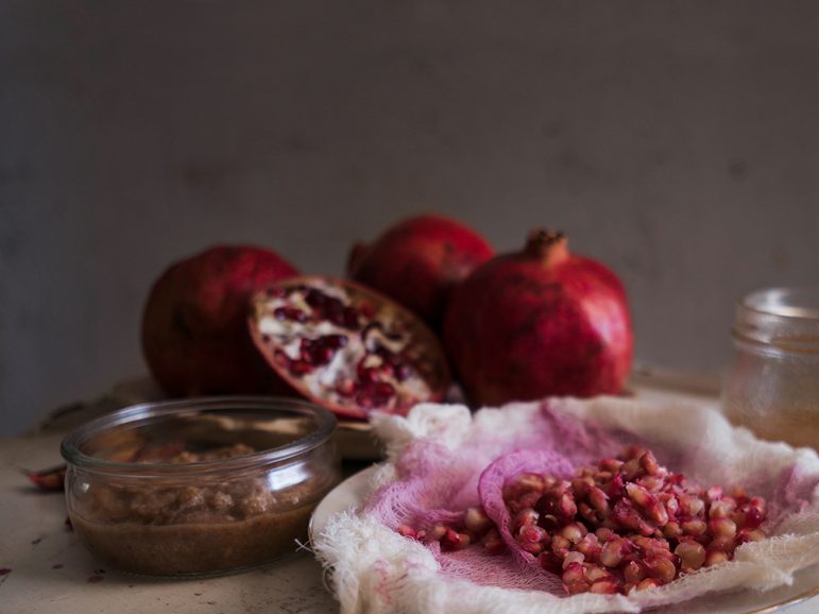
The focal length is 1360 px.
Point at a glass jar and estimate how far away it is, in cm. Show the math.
Location: (200, 481)
Opposite edges: (66, 500), (338, 460)
Apparent span = sqrt((338 - 66)^2 + (500 - 460)^2) = 275 px
True span: about 10.5 cm
Depth = focal length * true span / apparent span = 1360 * 10.5 / 275 = 51.9 cm
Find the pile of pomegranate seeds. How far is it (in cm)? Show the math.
Location: (615, 525)
Opposite edges: (402, 528), (765, 518)
Apparent span = sqrt((765 - 402)^2 + (528 - 518)^2) = 363 px
True span: about 13.3 cm
Depth = focal length * true span / apparent span = 1360 * 13.3 / 363 = 49.8 cm
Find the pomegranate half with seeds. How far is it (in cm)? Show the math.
Location: (347, 347)
Opposite edges: (252, 307), (447, 386)
Apparent span = sqrt((447 - 252)^2 + (386 - 307)^2) = 210 px
True span: about 10.5 cm
Depth = focal length * true span / apparent span = 1360 * 10.5 / 210 = 68.0 cm
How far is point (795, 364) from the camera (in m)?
0.60
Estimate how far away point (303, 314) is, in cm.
67.9
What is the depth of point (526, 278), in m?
0.67
